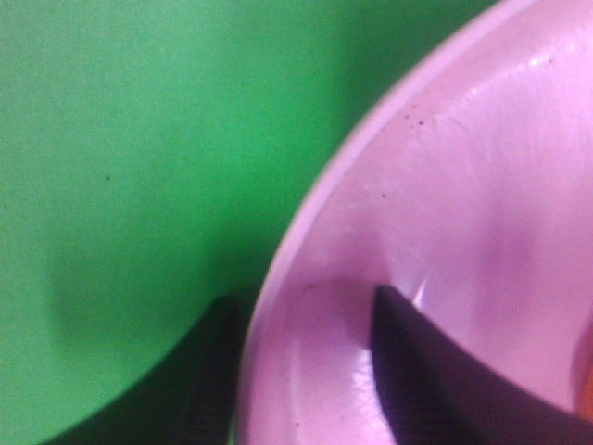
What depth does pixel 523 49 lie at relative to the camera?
108mm

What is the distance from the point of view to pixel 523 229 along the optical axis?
0.391 ft

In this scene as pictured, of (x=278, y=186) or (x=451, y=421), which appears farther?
(x=278, y=186)

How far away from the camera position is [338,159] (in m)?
0.112

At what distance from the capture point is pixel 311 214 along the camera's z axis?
111 mm

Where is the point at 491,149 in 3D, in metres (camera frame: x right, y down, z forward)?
(0.047, -0.013, 0.112)

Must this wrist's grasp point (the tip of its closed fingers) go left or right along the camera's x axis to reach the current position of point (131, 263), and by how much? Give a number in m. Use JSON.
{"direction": "left", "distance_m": 0.042}

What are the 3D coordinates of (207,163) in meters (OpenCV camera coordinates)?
(-0.022, -0.010, 0.112)

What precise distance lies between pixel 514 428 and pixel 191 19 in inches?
3.89

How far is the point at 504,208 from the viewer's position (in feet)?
0.383

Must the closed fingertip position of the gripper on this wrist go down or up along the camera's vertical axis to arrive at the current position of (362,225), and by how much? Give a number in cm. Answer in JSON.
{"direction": "up", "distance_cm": 2.6}

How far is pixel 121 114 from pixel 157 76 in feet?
0.040

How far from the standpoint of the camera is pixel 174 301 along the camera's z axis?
0.120m

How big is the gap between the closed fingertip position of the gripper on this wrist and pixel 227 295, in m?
0.020

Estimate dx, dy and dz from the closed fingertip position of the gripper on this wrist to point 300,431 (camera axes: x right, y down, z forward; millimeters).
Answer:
(1, 29, 5)

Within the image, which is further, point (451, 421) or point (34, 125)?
point (34, 125)

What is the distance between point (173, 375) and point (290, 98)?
6.6cm

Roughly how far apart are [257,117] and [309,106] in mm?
13

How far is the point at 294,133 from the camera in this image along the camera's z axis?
113mm

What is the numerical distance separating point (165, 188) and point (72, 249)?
0.089 feet

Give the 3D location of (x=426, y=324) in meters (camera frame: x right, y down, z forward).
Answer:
(0.028, 0.026, 0.102)

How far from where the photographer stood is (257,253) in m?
0.119

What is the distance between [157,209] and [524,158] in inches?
3.57

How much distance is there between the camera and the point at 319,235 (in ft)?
0.368
